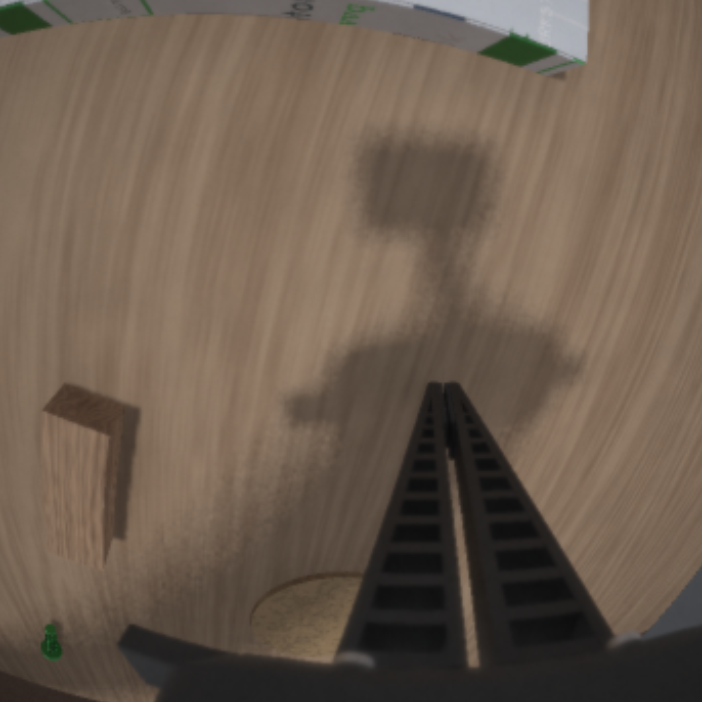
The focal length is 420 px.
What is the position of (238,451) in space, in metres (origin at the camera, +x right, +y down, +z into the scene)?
(-0.044, 0.039, 0.158)

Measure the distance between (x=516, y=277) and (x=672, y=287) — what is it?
10.6cm

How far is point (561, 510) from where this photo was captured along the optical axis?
216mm

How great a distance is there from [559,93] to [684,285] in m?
0.131

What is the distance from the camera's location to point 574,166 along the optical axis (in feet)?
0.460

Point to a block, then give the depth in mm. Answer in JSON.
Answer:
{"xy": [80, 473], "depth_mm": 126}

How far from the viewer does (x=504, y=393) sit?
0.568 ft

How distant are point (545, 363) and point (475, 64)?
127 mm

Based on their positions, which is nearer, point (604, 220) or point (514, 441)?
point (604, 220)

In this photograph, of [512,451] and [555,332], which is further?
[512,451]

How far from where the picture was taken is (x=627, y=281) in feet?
0.544

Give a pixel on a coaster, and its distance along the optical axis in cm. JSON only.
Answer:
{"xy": [305, 612], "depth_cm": 19.8}

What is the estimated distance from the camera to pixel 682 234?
163mm

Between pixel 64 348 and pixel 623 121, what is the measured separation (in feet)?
0.800

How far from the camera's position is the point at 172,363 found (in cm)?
14.1

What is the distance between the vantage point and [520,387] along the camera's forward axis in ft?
0.570

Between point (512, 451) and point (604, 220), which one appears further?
point (512, 451)

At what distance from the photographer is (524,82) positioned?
125 mm

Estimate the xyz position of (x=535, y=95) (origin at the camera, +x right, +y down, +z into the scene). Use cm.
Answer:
(6.7, -9.7, 12.7)
